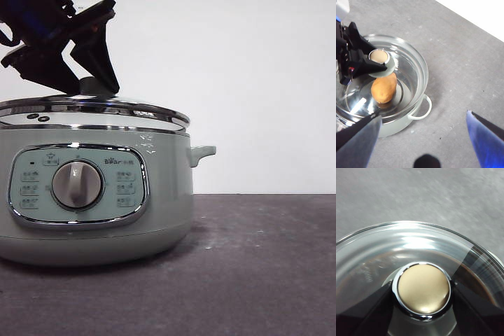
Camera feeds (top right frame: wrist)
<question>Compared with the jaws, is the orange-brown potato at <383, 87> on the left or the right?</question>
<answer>Left, judging by the image.</answer>
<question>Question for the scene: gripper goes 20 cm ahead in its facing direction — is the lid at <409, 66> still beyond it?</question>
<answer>yes</answer>
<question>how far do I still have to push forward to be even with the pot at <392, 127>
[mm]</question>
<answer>Approximately 197 mm.</answer>
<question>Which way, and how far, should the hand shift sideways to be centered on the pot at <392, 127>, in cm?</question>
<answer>Roughly 7.6 cm to the left.</answer>
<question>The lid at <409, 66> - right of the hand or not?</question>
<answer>no</answer>
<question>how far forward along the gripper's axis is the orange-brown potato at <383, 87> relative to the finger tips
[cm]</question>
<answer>About 26.6 cm, forward only.</answer>
